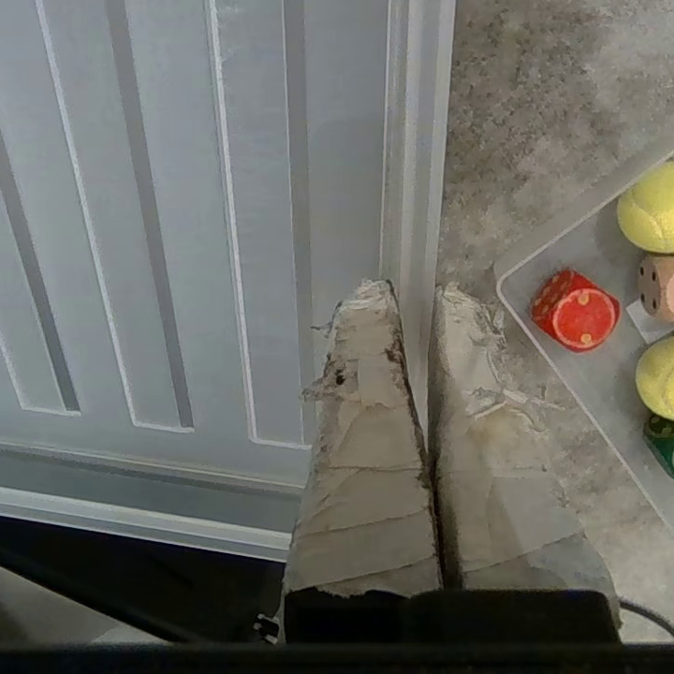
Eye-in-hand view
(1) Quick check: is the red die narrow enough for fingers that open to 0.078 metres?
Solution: yes
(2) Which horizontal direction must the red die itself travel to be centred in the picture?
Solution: left
